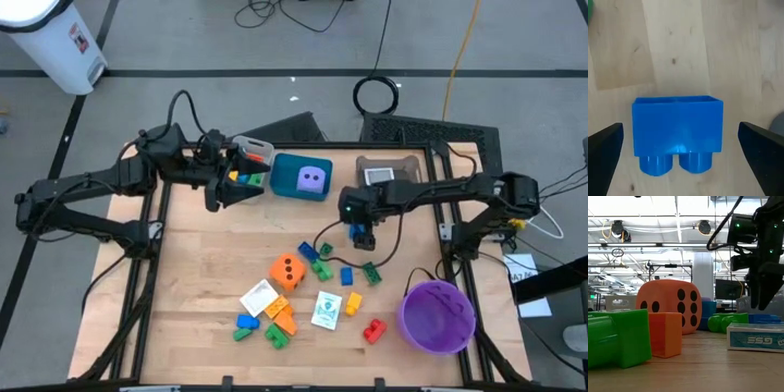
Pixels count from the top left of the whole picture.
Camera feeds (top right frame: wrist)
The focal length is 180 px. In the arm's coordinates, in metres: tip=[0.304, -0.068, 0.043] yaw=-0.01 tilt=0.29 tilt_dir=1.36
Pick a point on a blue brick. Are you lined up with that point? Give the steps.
Blue brick: pixel (678, 134)
Spot straight below the gripper: (679, 127)
Gap right in the image ≈ 0.000 m
Gap up in the image ≈ -0.004 m
Image right, in the arm's axes = (cos(yaw), sin(yaw)) = (cos(-0.01), sin(-0.01)) = (1.000, -0.010)
Image up, in the arm's axes = (-sin(yaw), cos(yaw)) = (0.010, 1.000)
Move = gap right × image right + gap up × image up = 0.000 × (1.000, -0.010) + (-0.004) × (0.010, 1.000) = (0.000, -0.004) m
Target = tip + move = (0.304, -0.068) + (0.000, -0.004) = (0.304, -0.072) m
Length of the move = √(0.000² + (-0.004)²) = 0.004 m
Lined up (within 0.02 m)? 0.004 < 0.02, so yes
